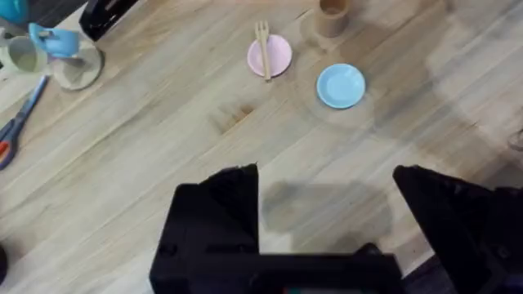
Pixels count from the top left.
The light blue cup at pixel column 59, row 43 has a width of 0.042 meters.
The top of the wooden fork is 0.015 meters above the table.
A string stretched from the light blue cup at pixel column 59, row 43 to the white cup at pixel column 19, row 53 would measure 0.056 meters.
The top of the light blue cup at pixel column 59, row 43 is 0.134 meters above the table.
